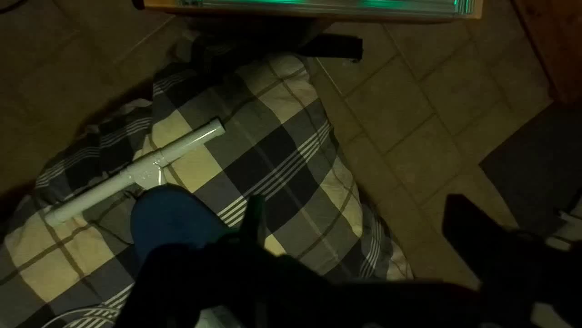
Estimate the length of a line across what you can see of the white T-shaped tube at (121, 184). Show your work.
Real size ≈ 35.1 cm
Edge pixels: (47, 223), (224, 132)
Apparent size = √((224 - 47)² + (223 - 132)²) = 199 px
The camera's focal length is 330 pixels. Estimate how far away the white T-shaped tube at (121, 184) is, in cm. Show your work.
Distance from the camera = focal length × real size / apparent size = 330 × 35.1 / 199 = 58.2 cm
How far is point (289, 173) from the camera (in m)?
0.656
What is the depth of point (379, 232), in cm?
80.1
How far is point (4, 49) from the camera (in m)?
1.063
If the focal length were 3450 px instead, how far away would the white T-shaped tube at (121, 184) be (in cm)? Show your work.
Distance from the camera = focal length × real size / apparent size = 3450 × 35.1 / 199 = 608.5 cm
